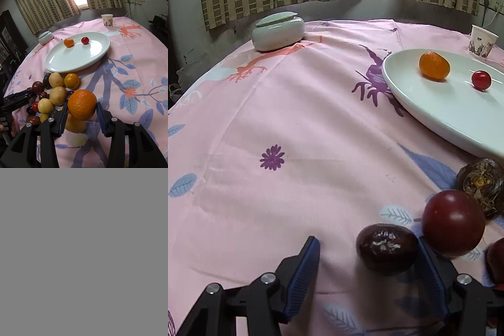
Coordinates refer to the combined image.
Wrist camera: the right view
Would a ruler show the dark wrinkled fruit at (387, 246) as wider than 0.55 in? yes
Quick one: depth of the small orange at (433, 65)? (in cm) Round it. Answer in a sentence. The small orange at (433, 65) has a depth from the camera of 22 cm.
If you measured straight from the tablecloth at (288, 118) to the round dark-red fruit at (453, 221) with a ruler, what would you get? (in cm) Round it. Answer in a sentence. Measured in 3D, the distance from the tablecloth at (288, 118) to the round dark-red fruit at (453, 221) is 18 cm.
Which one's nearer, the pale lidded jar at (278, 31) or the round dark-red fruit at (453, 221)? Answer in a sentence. For the pale lidded jar at (278, 31) versus the round dark-red fruit at (453, 221), closer to the camera is the round dark-red fruit.
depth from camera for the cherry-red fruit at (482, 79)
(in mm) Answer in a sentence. The cherry-red fruit at (482, 79) lies at roughly 227 mm from the camera.
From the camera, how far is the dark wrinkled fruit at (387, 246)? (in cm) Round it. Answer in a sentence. Relative to the camera, the dark wrinkled fruit at (387, 246) sits at a depth of 10 cm.
